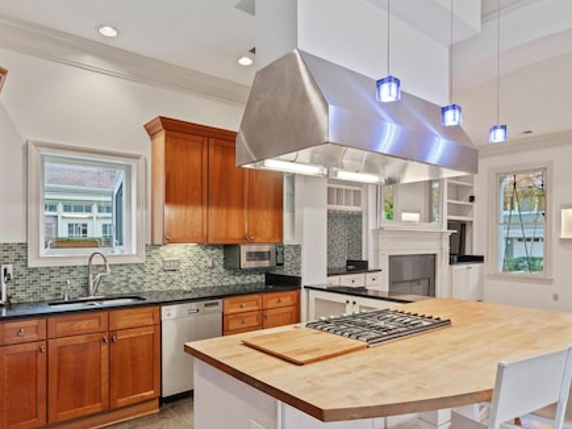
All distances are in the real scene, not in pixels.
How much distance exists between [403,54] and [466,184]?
5.73m

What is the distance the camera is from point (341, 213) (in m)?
5.38

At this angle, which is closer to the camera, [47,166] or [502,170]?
[47,166]

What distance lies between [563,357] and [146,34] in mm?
3422

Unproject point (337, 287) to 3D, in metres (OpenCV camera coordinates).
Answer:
(0.50, 0.73, 3.93)

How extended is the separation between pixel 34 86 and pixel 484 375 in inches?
141

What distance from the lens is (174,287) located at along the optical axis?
3.76m

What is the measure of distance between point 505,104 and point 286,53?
4328 millimetres

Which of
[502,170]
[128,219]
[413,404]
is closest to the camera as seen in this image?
[413,404]

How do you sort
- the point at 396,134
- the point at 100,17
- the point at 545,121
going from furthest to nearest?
1. the point at 545,121
2. the point at 100,17
3. the point at 396,134

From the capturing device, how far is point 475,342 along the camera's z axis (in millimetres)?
1888

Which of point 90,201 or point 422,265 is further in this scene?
point 422,265

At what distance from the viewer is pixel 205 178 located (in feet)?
12.1

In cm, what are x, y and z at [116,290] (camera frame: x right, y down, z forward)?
(-152, 68, 338)

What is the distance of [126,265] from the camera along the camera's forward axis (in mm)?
3478

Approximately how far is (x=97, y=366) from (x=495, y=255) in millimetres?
7294

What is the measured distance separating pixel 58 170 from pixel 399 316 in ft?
9.66

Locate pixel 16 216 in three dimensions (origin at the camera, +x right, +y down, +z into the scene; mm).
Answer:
(-2116, 17, 2958)

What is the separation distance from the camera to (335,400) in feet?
3.84

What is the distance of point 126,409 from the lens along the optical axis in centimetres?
286

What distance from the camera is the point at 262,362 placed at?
1516 millimetres

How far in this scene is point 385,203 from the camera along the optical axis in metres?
5.79

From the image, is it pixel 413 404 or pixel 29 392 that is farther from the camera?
pixel 29 392
